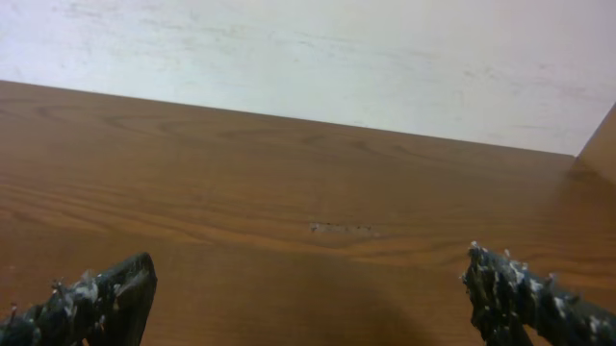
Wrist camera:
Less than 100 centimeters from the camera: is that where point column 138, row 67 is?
yes
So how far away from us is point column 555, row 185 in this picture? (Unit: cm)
It's roughly 49.1 centimeters from the lens.
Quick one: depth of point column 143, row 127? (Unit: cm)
49.4 centimeters from the camera.
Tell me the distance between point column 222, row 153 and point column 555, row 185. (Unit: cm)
They're about 52.2 centimeters apart.
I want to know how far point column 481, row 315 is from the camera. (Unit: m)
Close to 0.089 meters.
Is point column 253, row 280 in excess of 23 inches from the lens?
no
